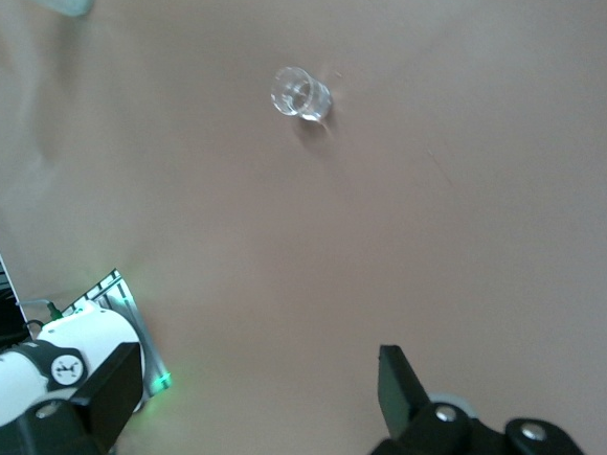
1. Determine if the end effector, advanced 20 inches along its pointing direction, would still be short of the cup at 302,96.
A) Yes
B) No
B) No
2. Relative to my gripper, is the cup at 302,96 on the left or the right?
A) left
B) right
B) right
3. Seen from my wrist camera, is the cup at 302,96 above or below my line, and how far?
A) up: 5.9 inches
B) down: 5.9 inches
A) up: 5.9 inches
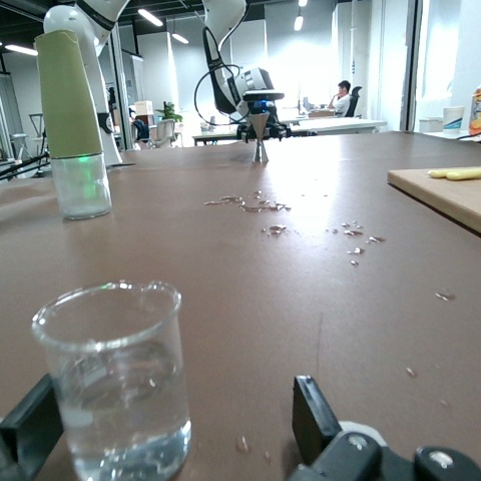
4. Relative to my gripper, is the cup at 124,398 on the left or the right?
A) right
B) left
B) left
